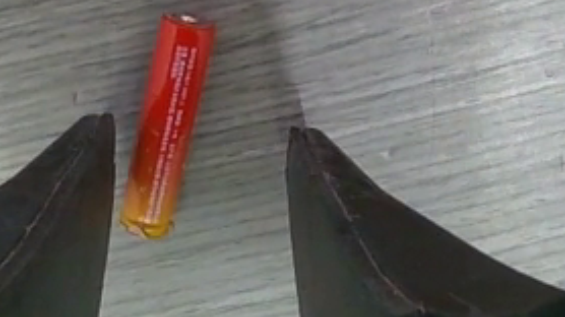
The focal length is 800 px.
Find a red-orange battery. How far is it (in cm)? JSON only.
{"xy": [169, 96], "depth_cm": 14.4}
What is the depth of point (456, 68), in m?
0.15
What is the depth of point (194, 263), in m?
0.16
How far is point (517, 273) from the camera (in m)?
0.08
